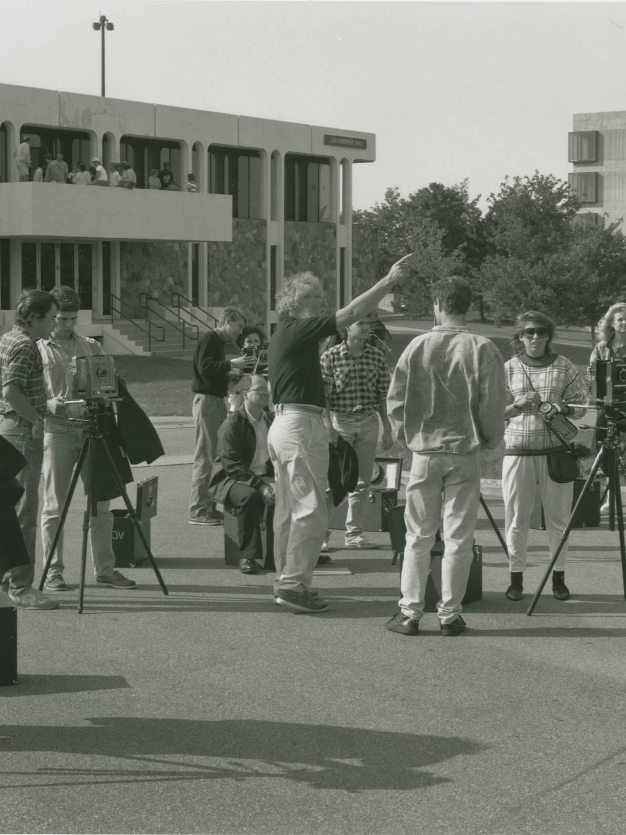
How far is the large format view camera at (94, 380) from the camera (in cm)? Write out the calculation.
Edge pixels: (72, 377), (118, 377)
Actual size ≈ 29.1 cm
Apparent size = 118 − 72 = 46 px
Focal length ≈ 1330 px
Distance = focal length × actual size / apparent size = 1330 × 29.1 / 46 = 841.4 cm
